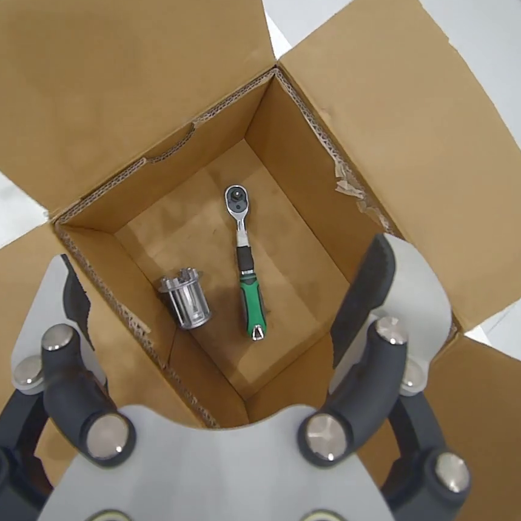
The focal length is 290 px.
(1) How long is the metal socket in actual size (centimeters)? Round it.
Solution: 6cm
(2) Is the metal socket's width under 9cm?
Solution: yes
(3) For my depth test, please say which of the open box and the ratchet is the farther object.
Solution: the ratchet
